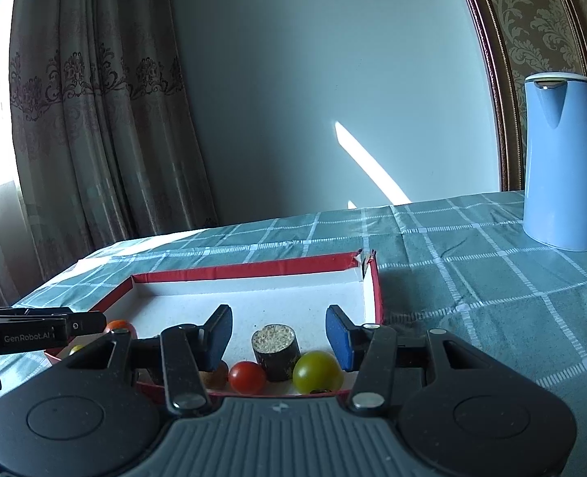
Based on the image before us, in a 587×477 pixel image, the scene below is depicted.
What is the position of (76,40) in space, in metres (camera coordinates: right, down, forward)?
(-0.752, -0.701, 0.695)

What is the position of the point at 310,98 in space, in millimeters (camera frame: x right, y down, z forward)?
(66, -525, 1064)

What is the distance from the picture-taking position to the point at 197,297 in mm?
366

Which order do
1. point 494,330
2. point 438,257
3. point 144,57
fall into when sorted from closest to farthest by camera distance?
point 494,330
point 438,257
point 144,57

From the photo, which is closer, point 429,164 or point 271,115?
point 429,164

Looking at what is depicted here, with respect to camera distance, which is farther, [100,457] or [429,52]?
[429,52]

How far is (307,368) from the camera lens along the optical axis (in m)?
0.189

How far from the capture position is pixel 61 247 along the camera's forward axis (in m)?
0.841

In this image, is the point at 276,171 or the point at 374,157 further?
the point at 276,171

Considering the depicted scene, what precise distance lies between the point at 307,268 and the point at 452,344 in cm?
26.9

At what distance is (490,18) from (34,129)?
1543 millimetres

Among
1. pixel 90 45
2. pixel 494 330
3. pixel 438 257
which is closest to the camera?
pixel 494 330

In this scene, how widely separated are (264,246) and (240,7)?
1.146 metres

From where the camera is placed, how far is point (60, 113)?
752 millimetres

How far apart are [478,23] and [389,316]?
3.035 feet

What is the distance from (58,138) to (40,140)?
0.084 metres

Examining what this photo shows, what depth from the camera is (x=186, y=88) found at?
1260mm

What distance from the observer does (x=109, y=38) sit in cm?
82.8

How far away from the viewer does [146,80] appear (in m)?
1.082

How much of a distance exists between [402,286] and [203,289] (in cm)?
24.0

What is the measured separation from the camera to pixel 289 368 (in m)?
0.213

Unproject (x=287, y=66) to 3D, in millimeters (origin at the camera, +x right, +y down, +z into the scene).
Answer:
(-15, -665, 1047)

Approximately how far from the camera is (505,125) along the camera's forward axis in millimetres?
704
